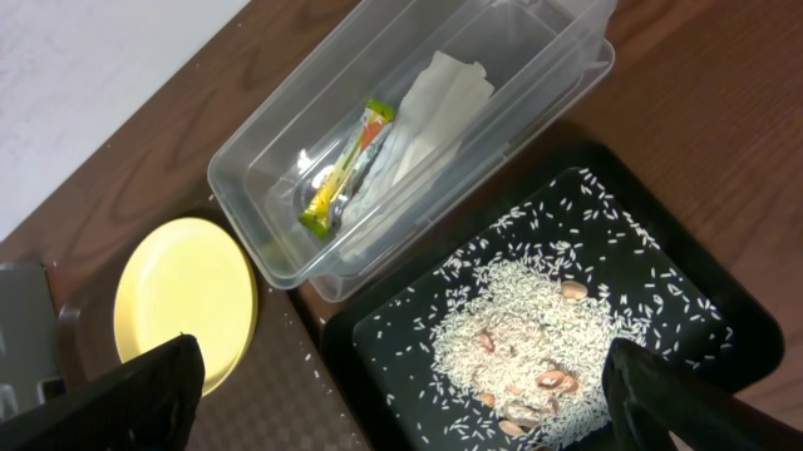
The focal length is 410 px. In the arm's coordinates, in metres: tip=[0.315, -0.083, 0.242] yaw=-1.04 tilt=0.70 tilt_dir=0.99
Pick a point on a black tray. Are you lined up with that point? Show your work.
Black tray: at (372, 373)
Spot straight below the gripper: (507, 323)
Error right in the image: about -0.117 m
Error up in the image: about -0.045 m
Image right, in the arm's axes = (cos(yaw), sin(yaw)) = (cos(-1.04), sin(-1.04)) = (0.506, -0.862)
Image up, in the arm's axes = (-sin(yaw), cos(yaw)) = (0.862, 0.506)
Move = error right * image right + error up * image up = -0.117 * (0.506, -0.862) + (-0.045) * (0.862, 0.506) = (-0.098, 0.078) m
Goal = tip + move = (0.315, -0.083) + (-0.098, 0.078) = (0.217, -0.005) m
Distance to move = sqrt((-0.098)^2 + 0.078^2) = 0.125 m
Lined up (within 0.02 m)? 0.125 >= 0.02, so no
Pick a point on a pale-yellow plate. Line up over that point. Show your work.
Pale-yellow plate: at (185, 290)
Spot straight below the gripper: (507, 323)
Error right in the image: about -0.335 m
Error up in the image: about 0.027 m
Image right, in the arm's axes = (cos(yaw), sin(yaw)) = (cos(-1.04), sin(-1.04)) = (0.506, -0.862)
Image up, in the arm's axes = (-sin(yaw), cos(yaw)) = (0.862, 0.506)
Move = error right * image right + error up * image up = -0.335 * (0.506, -0.862) + 0.027 * (0.862, 0.506) = (-0.146, 0.302) m
Goal = tip + move = (0.315, -0.083) + (-0.146, 0.302) = (0.169, 0.219) m
Distance to move = sqrt((-0.146)^2 + 0.302^2) = 0.335 m
Lined up to begin with (within 0.02 m)? 0.335 >= 0.02, so no
